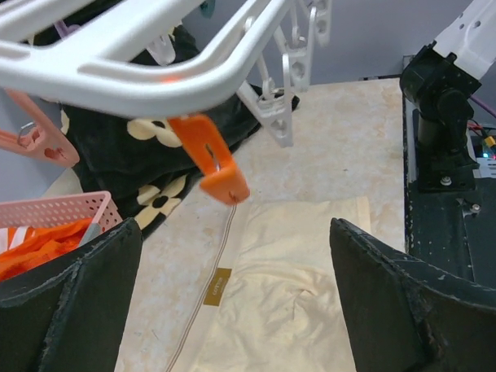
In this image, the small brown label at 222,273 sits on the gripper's left.
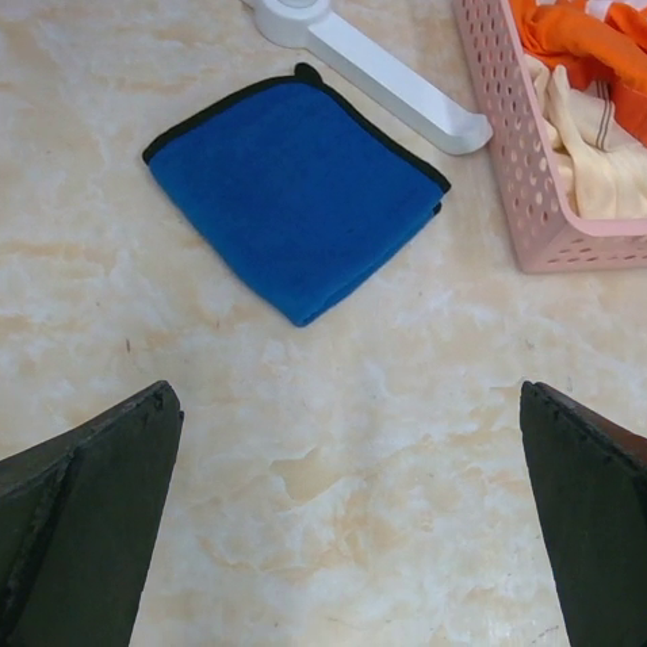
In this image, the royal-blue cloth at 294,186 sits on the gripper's left.
